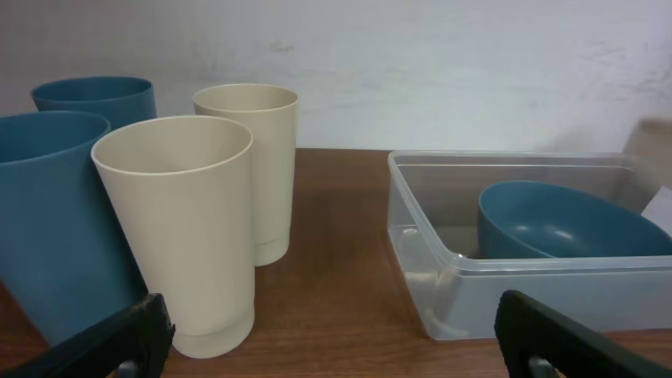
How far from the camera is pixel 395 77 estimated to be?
58.1cm

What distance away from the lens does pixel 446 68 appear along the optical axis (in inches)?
22.83

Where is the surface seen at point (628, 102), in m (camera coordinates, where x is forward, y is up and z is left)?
(0.634, 0.165, -0.549)

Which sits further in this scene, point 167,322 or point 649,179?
point 649,179

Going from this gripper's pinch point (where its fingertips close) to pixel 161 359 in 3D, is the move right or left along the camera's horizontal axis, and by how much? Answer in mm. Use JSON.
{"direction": "left", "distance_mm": 46}

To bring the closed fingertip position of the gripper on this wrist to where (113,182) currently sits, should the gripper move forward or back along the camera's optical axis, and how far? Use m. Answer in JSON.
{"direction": "forward", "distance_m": 0.080}

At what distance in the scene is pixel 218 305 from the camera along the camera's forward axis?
0.761ft

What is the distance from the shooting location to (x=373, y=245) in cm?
39.3

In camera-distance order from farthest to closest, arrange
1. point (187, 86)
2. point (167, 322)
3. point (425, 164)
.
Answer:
point (187, 86) > point (425, 164) > point (167, 322)

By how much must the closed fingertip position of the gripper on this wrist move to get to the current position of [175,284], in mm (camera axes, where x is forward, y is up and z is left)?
(116, -25, 99)

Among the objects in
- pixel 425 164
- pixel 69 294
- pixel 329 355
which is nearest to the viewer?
pixel 69 294

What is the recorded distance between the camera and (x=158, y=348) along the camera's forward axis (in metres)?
0.09

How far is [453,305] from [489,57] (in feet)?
1.57

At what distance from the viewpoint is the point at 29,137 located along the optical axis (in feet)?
0.80

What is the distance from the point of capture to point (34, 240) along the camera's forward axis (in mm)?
194

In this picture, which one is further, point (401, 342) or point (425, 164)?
point (425, 164)

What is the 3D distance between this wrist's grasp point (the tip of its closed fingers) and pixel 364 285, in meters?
0.25

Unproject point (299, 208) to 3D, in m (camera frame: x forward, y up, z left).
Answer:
(0.451, -0.024, 0.049)

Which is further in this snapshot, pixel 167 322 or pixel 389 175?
pixel 389 175

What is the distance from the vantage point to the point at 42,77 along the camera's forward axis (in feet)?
1.76

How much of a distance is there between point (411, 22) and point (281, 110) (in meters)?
0.37

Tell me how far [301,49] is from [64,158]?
1.403 ft

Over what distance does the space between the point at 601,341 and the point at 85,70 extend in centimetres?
68.9

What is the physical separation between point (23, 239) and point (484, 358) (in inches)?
12.91

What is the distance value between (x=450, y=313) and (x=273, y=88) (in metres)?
0.25

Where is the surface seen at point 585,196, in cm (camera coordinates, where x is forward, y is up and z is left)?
(38.1, -0.8, -28.1)

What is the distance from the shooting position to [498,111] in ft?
2.05
